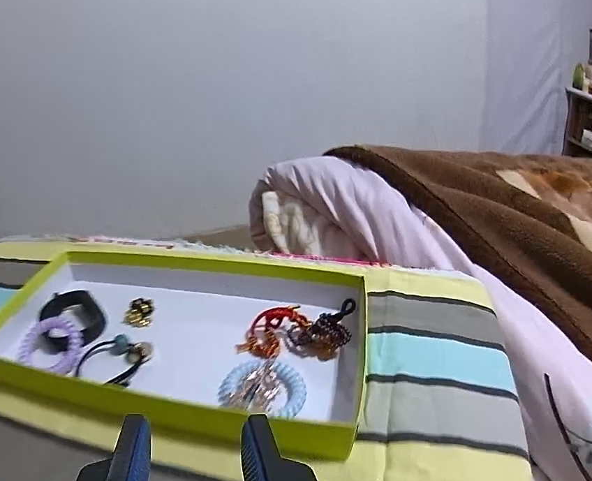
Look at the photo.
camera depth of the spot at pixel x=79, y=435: 9 inches.
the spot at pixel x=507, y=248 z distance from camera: 21 inches.
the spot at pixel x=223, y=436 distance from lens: 9 inches.
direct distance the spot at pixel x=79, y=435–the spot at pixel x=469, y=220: 21 inches.
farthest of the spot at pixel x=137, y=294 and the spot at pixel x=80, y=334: The spot at pixel x=137, y=294.
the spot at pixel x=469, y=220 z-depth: 22 inches.
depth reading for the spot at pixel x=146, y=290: 14 inches.
